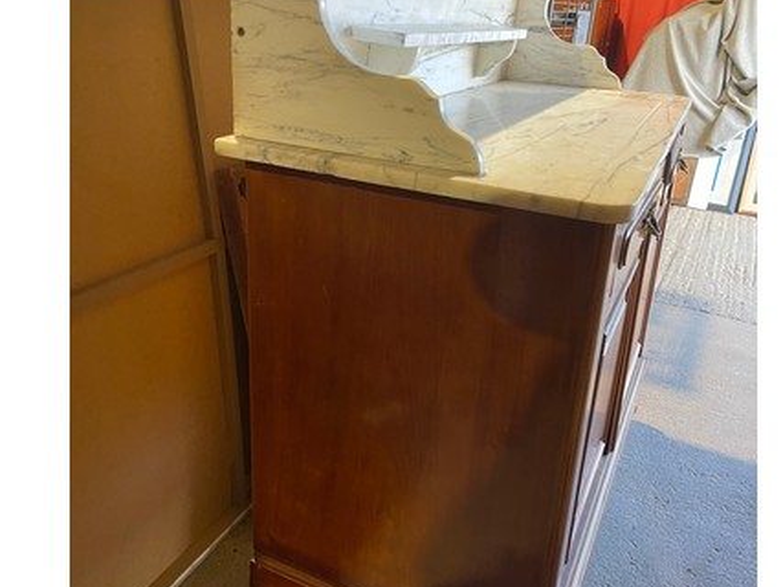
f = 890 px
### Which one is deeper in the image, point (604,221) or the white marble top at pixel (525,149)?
The white marble top at pixel (525,149)

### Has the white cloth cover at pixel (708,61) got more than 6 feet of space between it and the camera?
Yes

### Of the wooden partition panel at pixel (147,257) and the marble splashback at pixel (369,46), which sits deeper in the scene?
The wooden partition panel

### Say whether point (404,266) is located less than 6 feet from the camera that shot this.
Yes

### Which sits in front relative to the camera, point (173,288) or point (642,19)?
Point (173,288)

